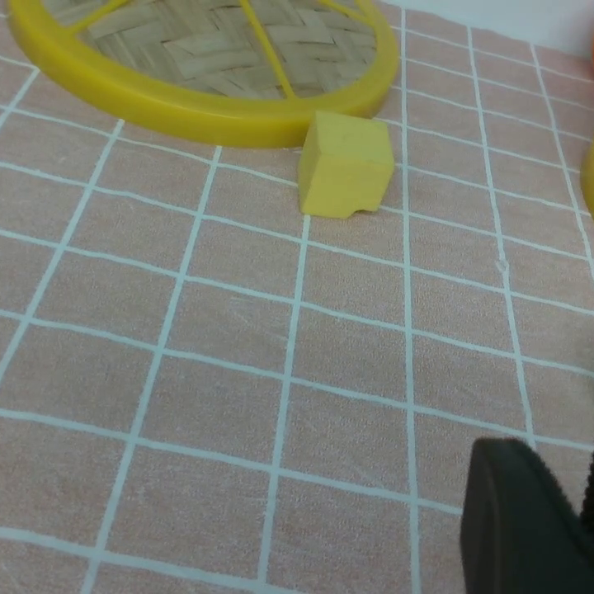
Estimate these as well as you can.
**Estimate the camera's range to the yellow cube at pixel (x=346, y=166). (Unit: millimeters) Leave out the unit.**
326

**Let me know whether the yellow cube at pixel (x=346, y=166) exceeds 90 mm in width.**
No

